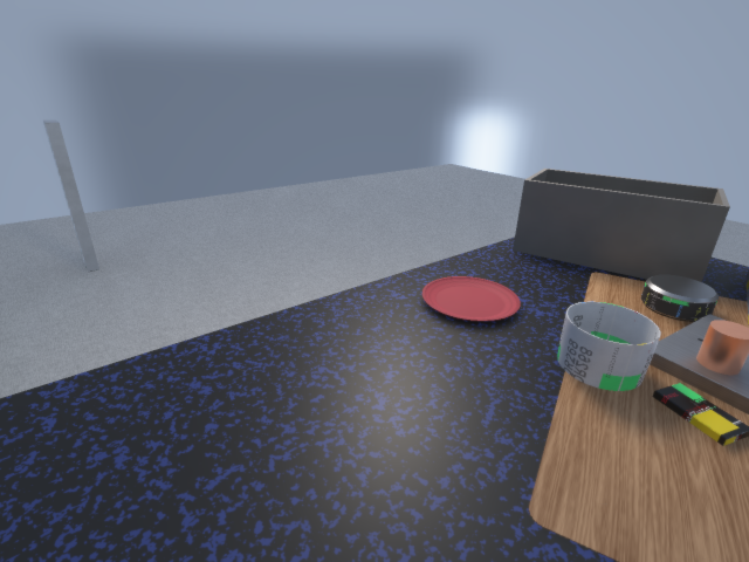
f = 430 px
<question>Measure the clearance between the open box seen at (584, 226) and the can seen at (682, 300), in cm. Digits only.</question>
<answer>5.1</answer>
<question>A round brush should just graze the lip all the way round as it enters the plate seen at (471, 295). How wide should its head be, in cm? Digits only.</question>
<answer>13.0</answer>
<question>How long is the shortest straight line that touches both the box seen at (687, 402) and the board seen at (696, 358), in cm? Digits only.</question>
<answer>2.0</answer>
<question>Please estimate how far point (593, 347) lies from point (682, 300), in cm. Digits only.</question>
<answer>23.0</answer>
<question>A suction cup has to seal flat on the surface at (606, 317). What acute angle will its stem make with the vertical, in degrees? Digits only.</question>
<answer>89</answer>
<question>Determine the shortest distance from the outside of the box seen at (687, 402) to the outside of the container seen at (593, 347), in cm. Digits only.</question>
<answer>1.6</answer>
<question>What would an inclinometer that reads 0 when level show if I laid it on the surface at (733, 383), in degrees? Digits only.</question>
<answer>2</answer>
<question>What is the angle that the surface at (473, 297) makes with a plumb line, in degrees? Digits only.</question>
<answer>90</answer>
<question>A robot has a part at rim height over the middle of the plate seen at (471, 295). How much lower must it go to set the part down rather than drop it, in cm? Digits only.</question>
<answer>0.7</answer>
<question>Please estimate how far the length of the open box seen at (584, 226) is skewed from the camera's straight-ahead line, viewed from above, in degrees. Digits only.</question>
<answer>57</answer>
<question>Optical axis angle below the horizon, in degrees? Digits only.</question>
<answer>25</answer>
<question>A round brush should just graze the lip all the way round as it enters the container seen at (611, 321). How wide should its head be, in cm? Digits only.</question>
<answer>8.7</answer>
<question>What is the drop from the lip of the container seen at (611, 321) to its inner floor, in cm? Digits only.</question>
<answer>5.4</answer>
